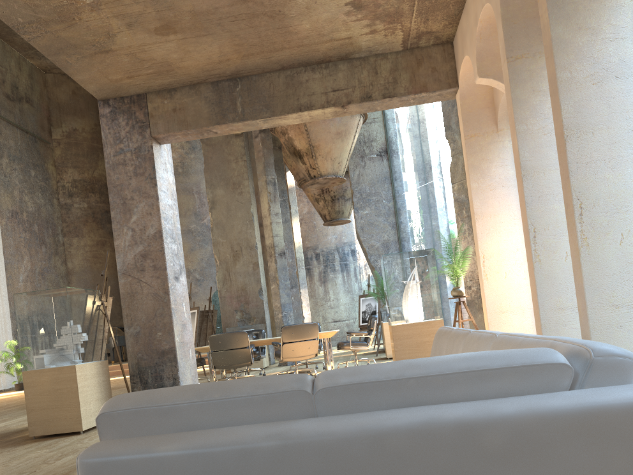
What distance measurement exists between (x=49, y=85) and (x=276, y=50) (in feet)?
62.0

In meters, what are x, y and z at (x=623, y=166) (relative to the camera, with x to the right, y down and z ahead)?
(1.91, -0.43, 3.61)

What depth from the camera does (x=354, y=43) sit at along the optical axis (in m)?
6.52

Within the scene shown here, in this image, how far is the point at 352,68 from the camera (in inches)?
270

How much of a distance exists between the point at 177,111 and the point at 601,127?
191 inches

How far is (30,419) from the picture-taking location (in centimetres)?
566

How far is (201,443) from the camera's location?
1.13 metres

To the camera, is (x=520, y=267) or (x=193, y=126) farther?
(x=193, y=126)

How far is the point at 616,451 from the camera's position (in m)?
1.05

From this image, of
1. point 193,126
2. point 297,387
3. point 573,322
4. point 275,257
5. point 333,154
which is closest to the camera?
point 297,387

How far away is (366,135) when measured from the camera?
13.4m

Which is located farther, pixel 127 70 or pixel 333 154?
pixel 333 154

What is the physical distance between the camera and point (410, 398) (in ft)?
3.99

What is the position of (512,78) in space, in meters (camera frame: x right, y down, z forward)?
(1.58, -1.26, 4.74)

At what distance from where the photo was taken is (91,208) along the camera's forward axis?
2208cm

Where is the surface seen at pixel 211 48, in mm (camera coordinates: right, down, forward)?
(-1104, -1964, 6213)

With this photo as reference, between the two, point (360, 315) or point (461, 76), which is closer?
point (461, 76)

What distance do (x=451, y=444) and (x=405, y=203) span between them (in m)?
25.2

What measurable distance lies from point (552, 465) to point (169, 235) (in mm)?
6391

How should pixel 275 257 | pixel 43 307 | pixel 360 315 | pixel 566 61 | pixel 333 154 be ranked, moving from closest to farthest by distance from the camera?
1. pixel 566 61
2. pixel 333 154
3. pixel 275 257
4. pixel 360 315
5. pixel 43 307

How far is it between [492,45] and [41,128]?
19587mm

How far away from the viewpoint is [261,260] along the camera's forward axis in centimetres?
1416

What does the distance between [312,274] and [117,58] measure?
14.4 meters
